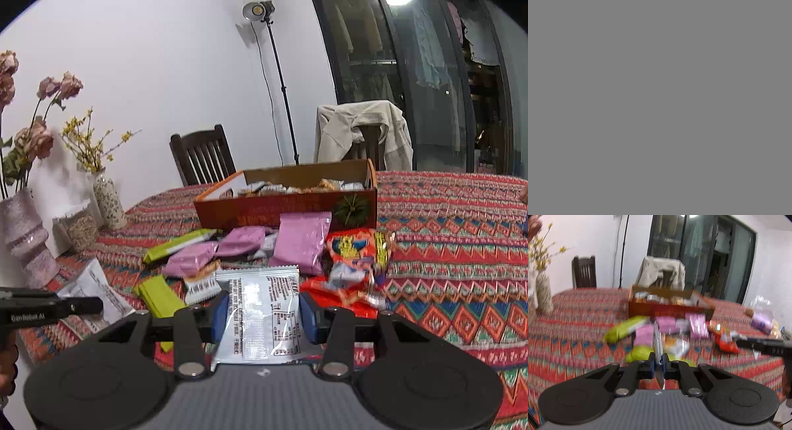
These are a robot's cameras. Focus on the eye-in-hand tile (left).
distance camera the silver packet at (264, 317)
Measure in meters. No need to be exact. About 0.13 m from the camera.
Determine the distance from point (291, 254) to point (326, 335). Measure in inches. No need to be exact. About 8 in, straight-line.
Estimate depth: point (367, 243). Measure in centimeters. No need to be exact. Close to 28 cm.
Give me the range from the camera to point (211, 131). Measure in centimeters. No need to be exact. That's 119 cm.
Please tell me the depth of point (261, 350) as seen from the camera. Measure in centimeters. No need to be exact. The depth is 11 cm.
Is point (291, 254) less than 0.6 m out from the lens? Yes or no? Yes.
